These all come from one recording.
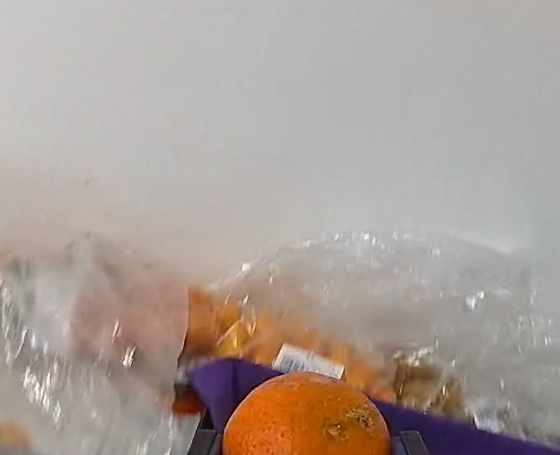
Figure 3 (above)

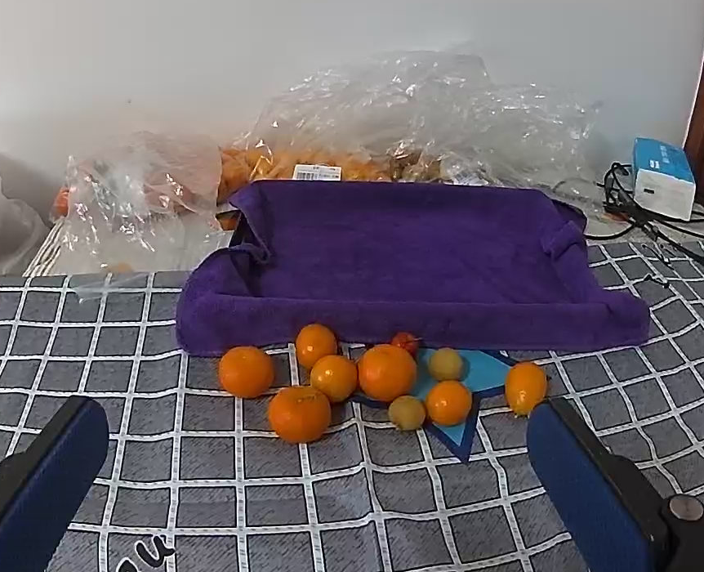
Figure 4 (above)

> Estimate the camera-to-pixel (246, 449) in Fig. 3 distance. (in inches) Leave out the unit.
3.9
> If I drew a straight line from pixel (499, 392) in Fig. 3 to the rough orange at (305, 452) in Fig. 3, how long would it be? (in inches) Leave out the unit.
15.8
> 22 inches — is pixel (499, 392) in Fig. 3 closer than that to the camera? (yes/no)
Yes.
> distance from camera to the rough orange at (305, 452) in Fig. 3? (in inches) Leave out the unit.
3.8
